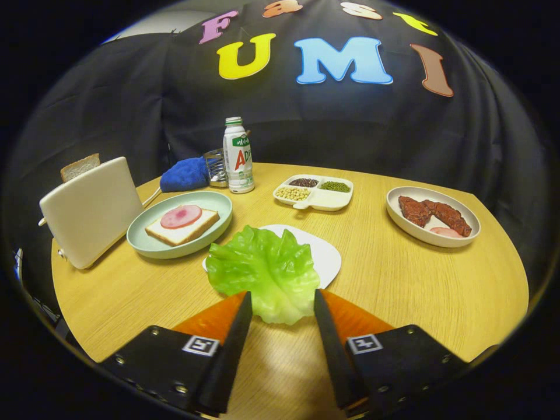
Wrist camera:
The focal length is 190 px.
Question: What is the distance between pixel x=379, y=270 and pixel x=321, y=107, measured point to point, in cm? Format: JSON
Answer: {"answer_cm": 61.5}

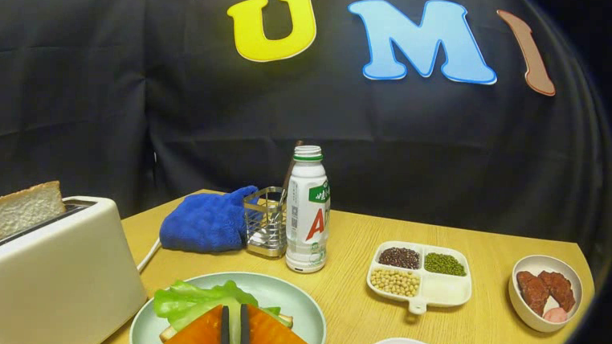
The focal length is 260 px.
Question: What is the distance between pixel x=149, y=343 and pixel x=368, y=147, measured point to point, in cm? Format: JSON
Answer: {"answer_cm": 62.4}

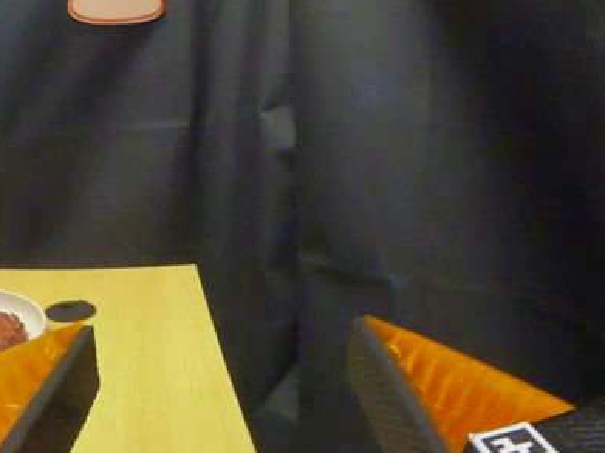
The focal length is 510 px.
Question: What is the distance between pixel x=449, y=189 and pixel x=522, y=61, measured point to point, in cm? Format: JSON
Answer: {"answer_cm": 17.6}

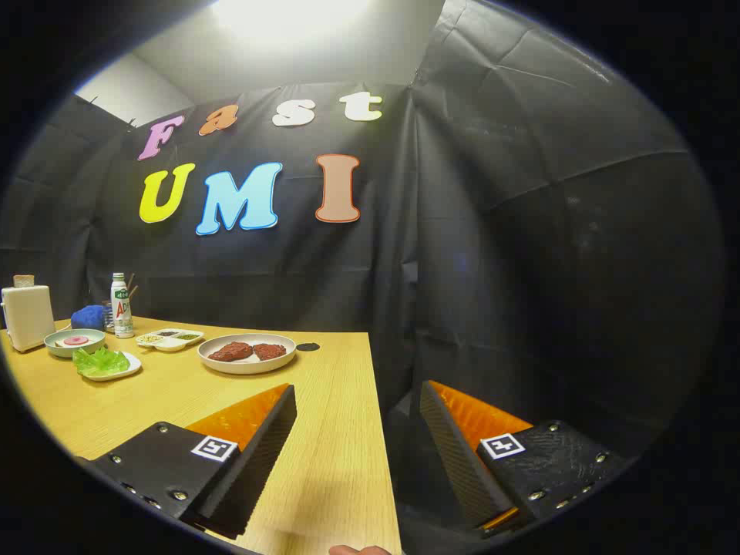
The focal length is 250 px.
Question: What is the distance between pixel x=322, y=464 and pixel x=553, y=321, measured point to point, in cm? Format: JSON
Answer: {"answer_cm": 46.4}

